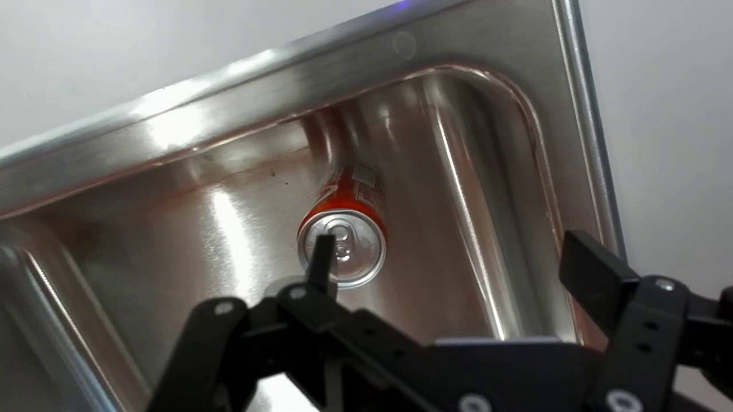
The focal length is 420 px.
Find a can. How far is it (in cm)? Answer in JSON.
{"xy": [345, 215], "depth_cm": 24.7}
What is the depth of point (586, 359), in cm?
9.2
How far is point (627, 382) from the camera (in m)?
0.074
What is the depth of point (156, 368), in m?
0.386
